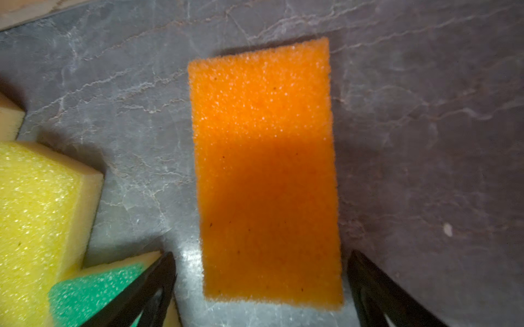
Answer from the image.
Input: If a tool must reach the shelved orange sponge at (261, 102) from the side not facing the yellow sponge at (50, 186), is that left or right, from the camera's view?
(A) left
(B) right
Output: B
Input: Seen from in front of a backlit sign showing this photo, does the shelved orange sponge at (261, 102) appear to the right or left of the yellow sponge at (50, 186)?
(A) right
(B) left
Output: A
